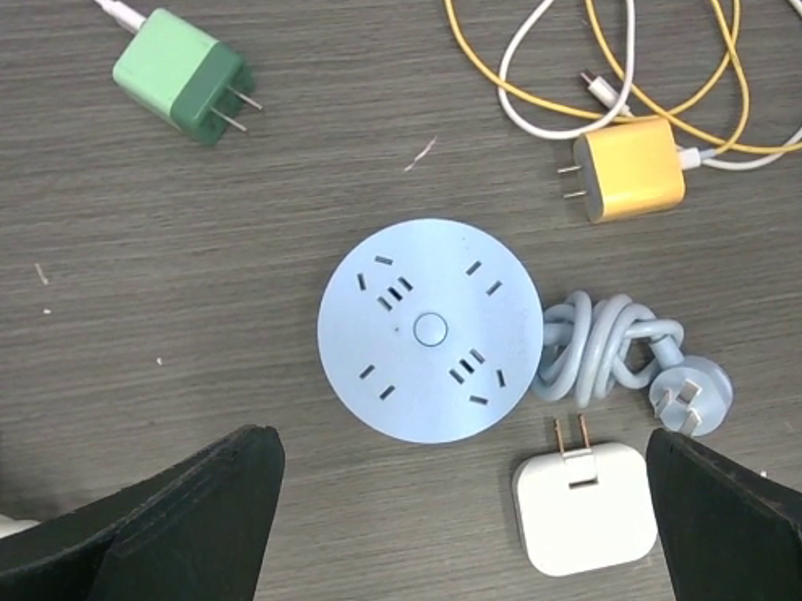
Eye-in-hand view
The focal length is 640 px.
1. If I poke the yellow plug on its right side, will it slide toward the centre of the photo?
yes
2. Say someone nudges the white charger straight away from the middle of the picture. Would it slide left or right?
right
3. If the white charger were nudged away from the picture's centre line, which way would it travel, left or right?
right
